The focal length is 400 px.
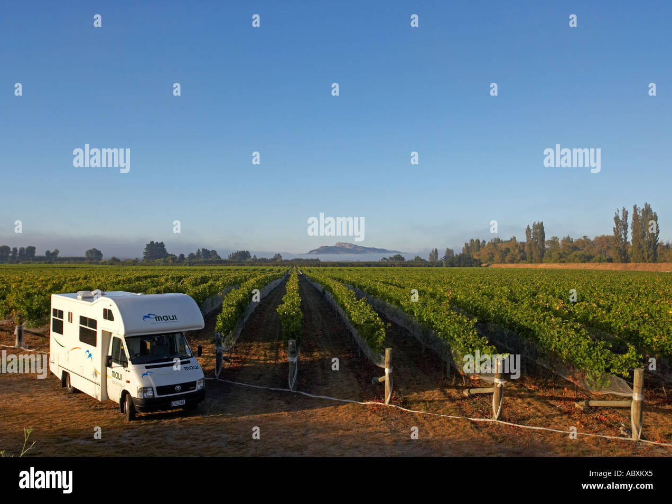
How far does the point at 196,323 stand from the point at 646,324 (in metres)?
15.5

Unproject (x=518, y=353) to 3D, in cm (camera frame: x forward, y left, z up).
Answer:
(1596, -720, -403)

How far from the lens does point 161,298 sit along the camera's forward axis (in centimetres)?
1168

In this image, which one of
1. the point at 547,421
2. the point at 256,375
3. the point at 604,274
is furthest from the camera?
the point at 604,274

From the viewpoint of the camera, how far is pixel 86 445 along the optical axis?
9037 millimetres

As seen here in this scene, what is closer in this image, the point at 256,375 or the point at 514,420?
the point at 514,420

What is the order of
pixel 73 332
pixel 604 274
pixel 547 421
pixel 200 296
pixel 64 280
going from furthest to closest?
pixel 604 274 > pixel 64 280 > pixel 200 296 > pixel 73 332 > pixel 547 421

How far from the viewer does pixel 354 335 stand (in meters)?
20.5

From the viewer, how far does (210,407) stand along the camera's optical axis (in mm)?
12029

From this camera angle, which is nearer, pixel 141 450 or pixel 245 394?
pixel 141 450

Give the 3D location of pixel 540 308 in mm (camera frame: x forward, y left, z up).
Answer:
(20609, -10433, -2911)

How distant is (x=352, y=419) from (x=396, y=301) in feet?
54.6

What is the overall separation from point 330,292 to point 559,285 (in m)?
22.9

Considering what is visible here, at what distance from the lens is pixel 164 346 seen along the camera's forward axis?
11373mm

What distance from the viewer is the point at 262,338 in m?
22.9

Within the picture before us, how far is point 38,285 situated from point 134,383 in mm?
23629

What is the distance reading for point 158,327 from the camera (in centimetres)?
1105

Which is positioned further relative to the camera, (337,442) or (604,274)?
(604,274)

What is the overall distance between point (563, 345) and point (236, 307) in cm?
1587

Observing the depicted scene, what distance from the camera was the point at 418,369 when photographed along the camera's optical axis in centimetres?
1637

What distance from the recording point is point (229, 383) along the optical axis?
48.4 feet

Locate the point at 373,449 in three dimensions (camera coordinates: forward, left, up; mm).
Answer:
(8936, -825, -4389)
